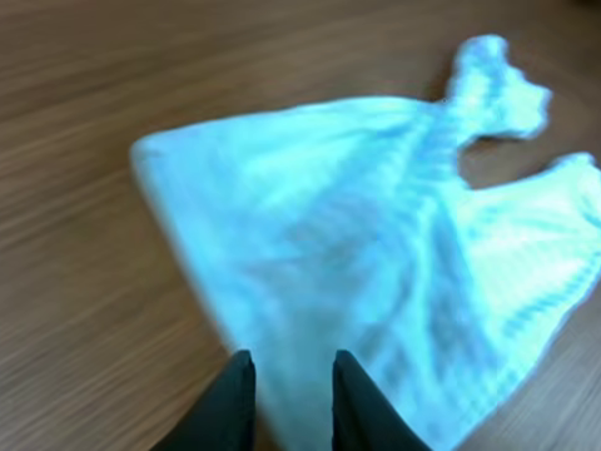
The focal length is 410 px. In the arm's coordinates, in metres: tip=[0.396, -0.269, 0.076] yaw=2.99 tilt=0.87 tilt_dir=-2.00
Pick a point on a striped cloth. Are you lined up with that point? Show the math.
Striped cloth: at (348, 251)
Going straight down, the gripper lands at: (230, 376)
Offset right in the picture ≈ 0.057 m
Offset up in the picture ≈ 0.062 m
Picture right, in the arm's axes = (cos(yaw), sin(yaw)) = (cos(2.99), sin(2.99)) = (-0.989, 0.151)
Picture up, in the arm's axes = (-sin(yaw), cos(yaw)) = (-0.151, -0.989)
Move = offset right * picture right + offset up * picture up = 0.057 * (-0.989, 0.151) + 0.062 * (-0.151, -0.989) = (-0.066, -0.053) m
New position = tip + move = (0.396, -0.269) + (-0.066, -0.053) = (0.330, -0.322) m
Length of the move = sqrt((-0.066)^2 + (-0.053)^2) = 0.085 m
Lined up (within 0.02 m)? 0.085 >= 0.02, so no
